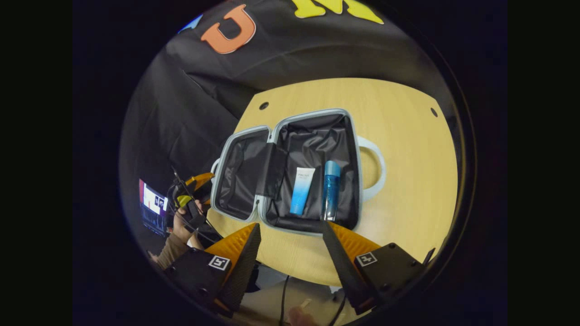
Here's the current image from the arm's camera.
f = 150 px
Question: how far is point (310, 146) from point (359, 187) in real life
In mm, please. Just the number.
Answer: 207

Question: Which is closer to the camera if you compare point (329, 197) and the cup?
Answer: Not in frame.

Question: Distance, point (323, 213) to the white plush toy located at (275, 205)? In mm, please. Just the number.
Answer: Not found.

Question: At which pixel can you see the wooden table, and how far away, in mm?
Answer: (408, 181), 258 mm

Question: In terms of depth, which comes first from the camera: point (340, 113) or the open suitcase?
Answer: point (340, 113)

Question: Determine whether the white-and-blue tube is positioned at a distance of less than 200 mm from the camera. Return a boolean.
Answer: False

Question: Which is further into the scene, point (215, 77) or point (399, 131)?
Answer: point (215, 77)

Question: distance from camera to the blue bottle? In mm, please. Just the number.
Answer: 301

